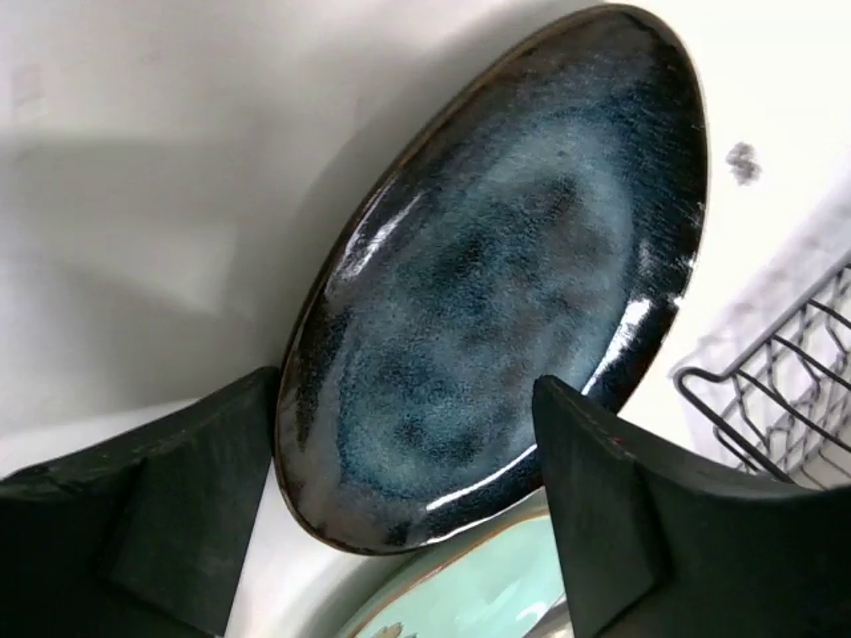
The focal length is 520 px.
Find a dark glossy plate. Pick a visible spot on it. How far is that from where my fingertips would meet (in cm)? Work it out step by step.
Where the fingertips would meet: pixel (404, 382), depth: about 14.9 cm
Dark glossy plate: pixel (521, 249), depth: about 16.5 cm
Forward = object depth - fingertip depth = 16.5 - 14.9 = 1.6 cm
Right of the fingertips: about 3.6 cm
Down from the fingertips: about -4.0 cm
Straight-line distance = sqrt(forward^2 + right^2 + down^2) = sqrt(1.6^2 + 3.6^2 + (-4.0)^2) = 5.6 cm
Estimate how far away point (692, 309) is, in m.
0.262
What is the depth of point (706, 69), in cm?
17.1
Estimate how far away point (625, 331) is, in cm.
22.1
